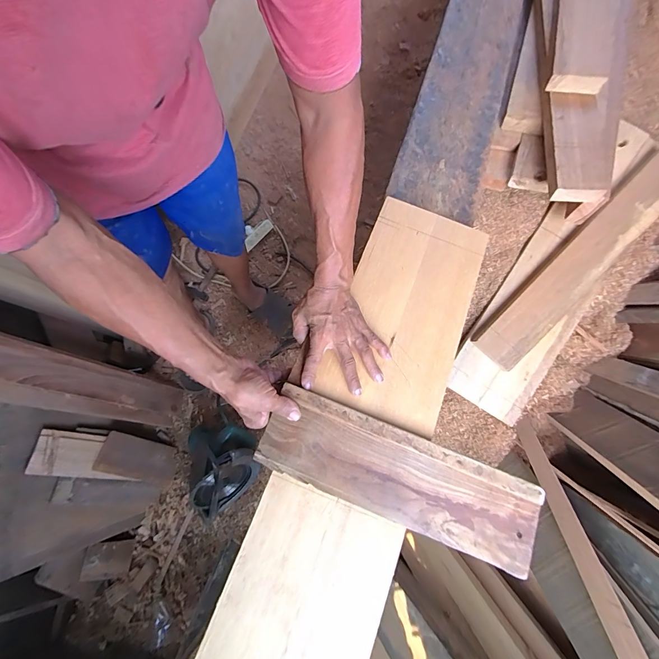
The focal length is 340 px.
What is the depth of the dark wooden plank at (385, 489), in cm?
47.5
